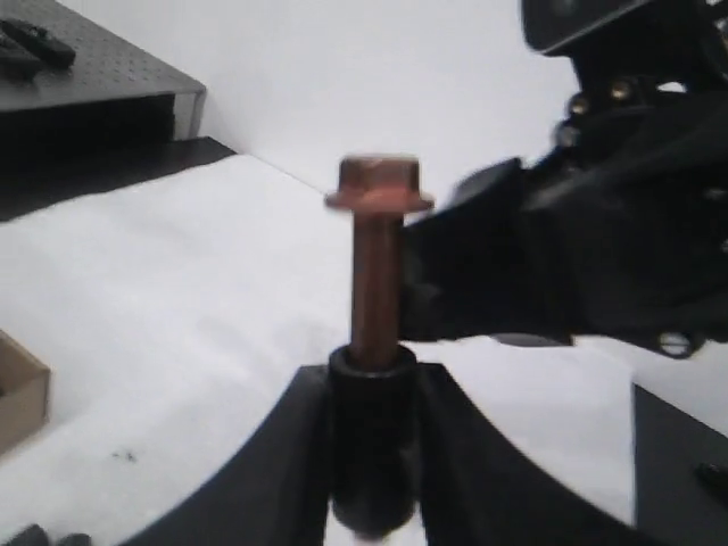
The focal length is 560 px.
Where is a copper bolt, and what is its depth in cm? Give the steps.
Location: (375, 262)
Edge pixels: (372, 156), (398, 333)
Size in pixels = √((398 − 372)² + (333 − 156)²) = 179 px
True size ≈ 3.5 cm
Distance = focal length × true size ÷ size in pixels = 560 × 3.5 ÷ 179 = 10.9 cm
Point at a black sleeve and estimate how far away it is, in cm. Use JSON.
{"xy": [371, 438], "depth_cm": 10.4}
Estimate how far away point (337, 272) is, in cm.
67.8
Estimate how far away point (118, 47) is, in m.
0.878
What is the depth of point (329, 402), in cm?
10.7
